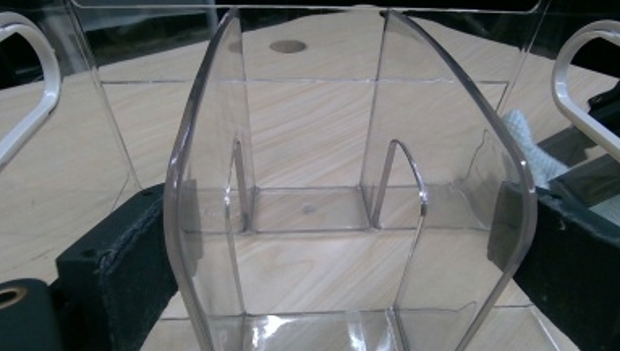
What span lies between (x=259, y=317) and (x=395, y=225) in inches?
4.06

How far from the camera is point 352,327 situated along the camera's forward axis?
0.596 ft

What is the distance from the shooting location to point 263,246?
0.218 meters

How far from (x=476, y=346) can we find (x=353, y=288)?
0.067 metres

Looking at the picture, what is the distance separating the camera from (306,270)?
207 millimetres

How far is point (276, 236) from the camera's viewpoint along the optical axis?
224 mm

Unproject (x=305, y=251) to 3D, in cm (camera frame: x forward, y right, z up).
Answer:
(21.6, -0.3, -4.7)

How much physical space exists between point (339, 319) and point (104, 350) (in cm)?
14.2

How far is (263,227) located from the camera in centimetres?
23.0

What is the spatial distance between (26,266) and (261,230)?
0.452ft

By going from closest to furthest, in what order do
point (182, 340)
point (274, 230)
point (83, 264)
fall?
point (83, 264)
point (182, 340)
point (274, 230)

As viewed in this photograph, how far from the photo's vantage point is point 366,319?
184mm

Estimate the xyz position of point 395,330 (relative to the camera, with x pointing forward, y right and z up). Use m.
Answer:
(0.178, 0.044, -0.079)

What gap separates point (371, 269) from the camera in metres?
0.208

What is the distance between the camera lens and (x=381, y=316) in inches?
7.28

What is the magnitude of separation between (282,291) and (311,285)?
0.055ft

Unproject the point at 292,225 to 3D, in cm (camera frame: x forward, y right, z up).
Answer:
(23.1, -1.2, -3.3)

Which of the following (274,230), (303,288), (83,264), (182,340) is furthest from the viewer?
(274,230)

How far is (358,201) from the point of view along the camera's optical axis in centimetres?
24.8

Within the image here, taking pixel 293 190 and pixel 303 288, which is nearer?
pixel 303 288

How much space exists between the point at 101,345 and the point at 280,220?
0.174 m

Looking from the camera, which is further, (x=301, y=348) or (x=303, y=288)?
(x=303, y=288)

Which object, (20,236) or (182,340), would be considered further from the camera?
(20,236)
